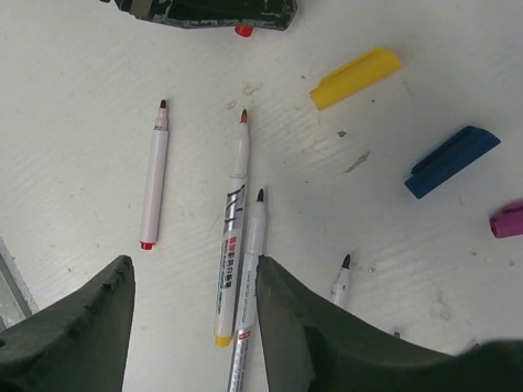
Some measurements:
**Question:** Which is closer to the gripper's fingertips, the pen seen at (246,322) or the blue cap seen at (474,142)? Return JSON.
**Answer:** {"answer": "pen"}

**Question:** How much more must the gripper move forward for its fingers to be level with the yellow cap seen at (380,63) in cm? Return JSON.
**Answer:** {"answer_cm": 9.9}

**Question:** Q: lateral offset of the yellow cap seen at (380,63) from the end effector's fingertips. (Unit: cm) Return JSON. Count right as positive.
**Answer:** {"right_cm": 8.5}

